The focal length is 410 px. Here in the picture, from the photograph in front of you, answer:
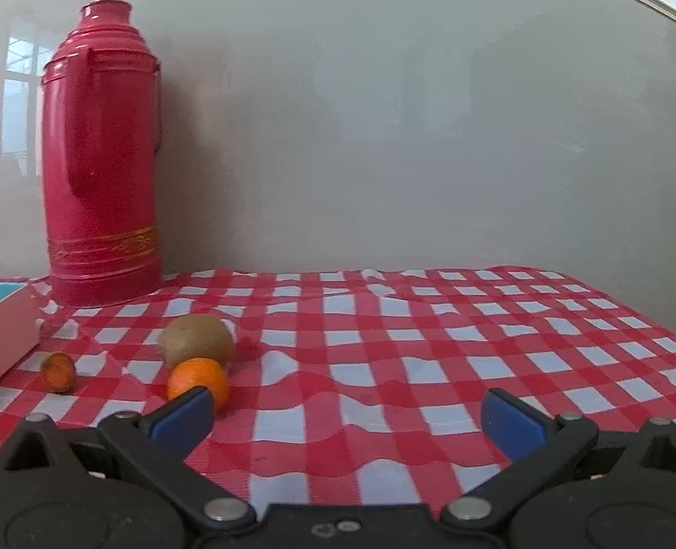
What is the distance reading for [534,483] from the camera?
59mm

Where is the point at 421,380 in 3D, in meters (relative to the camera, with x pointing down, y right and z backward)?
(0.076, 0.060, -0.285)

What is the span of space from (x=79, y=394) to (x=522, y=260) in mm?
600

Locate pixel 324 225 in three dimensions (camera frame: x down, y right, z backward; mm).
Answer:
(-67, -19, -562)

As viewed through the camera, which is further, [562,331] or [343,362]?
[562,331]

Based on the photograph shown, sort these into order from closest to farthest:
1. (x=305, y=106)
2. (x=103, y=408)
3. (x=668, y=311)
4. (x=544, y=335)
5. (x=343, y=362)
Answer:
(x=103, y=408)
(x=343, y=362)
(x=544, y=335)
(x=305, y=106)
(x=668, y=311)

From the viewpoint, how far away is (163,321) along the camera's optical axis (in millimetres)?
376

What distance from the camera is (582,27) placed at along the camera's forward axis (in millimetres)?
504

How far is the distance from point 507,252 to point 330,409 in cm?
45.9

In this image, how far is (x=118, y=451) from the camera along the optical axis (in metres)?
0.070

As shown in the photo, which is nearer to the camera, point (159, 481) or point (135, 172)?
point (159, 481)

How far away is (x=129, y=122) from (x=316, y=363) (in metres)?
0.328

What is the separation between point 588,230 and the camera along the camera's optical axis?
595mm

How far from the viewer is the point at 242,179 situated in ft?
1.760

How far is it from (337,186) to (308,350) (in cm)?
28.5

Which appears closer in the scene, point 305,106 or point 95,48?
point 95,48

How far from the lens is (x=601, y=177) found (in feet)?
1.882

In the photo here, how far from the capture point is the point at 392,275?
0.542 m

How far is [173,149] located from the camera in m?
0.517

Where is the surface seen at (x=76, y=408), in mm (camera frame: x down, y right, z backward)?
(89, -178, -229)

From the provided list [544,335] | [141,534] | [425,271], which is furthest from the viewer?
[425,271]

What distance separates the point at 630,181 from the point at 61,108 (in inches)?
33.02

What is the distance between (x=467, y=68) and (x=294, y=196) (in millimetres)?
310
